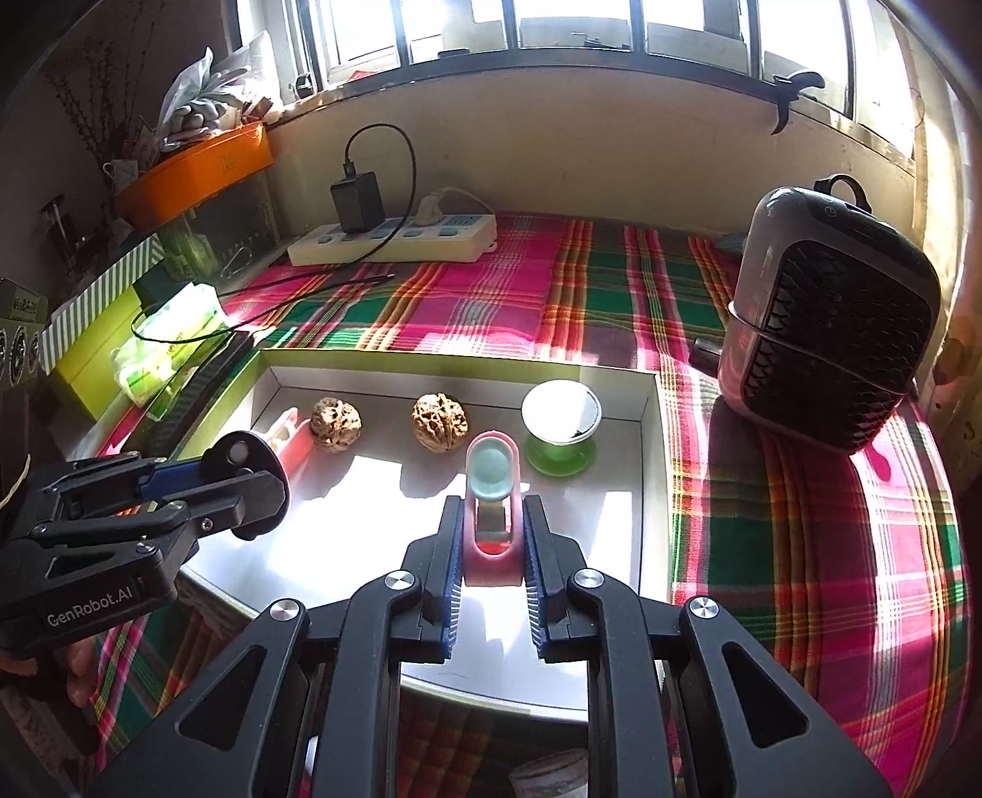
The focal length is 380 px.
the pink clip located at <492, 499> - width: 1.7 cm.
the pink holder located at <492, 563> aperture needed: 1.7 cm.
